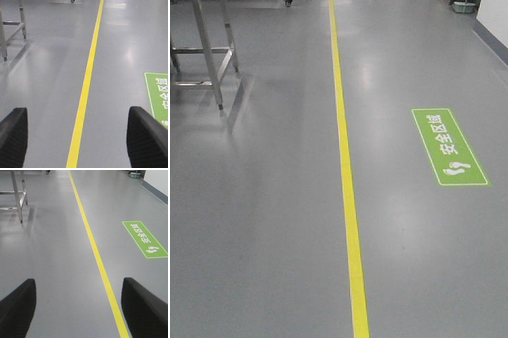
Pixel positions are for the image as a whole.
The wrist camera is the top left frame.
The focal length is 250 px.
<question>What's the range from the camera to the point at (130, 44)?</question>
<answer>9.2 feet</answer>
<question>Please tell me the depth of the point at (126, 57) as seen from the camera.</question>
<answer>8.2 feet</answer>
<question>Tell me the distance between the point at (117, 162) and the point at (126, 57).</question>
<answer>4.4 feet</answer>
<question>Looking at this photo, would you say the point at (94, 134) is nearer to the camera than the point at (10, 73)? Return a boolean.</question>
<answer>true</answer>
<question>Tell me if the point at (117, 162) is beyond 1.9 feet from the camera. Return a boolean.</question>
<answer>true</answer>
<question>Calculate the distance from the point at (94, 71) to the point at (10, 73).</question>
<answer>2.5 feet</answer>
